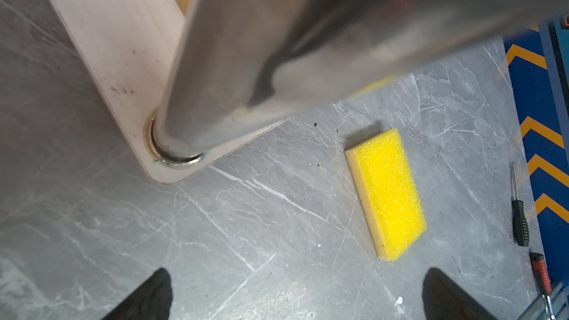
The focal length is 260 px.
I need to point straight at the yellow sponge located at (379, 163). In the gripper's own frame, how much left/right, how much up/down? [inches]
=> 3.4 inches right; 2.5 inches down
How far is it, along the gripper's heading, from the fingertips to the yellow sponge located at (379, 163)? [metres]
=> about 0.177 metres
